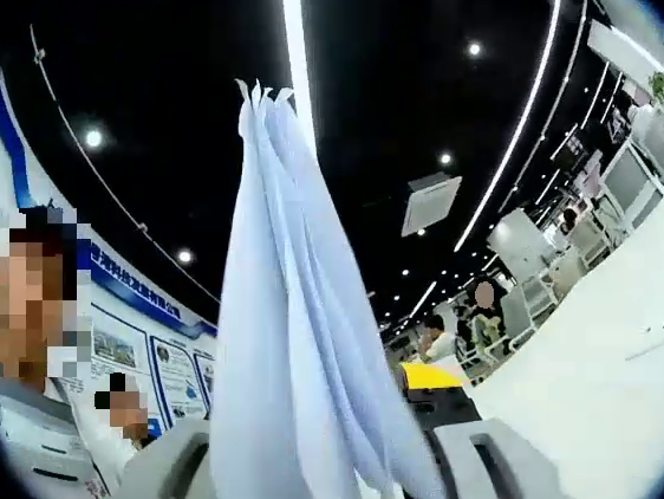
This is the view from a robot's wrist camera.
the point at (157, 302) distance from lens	2134 millimeters
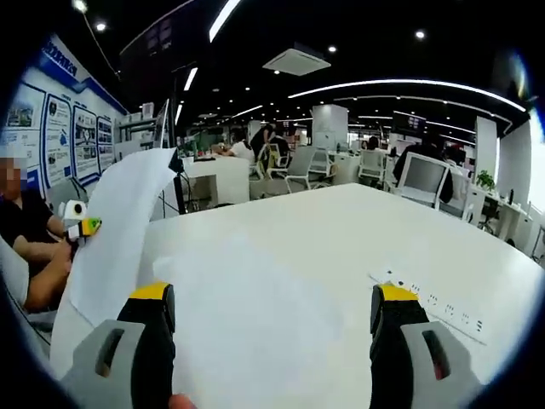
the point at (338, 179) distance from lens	3435 millimeters
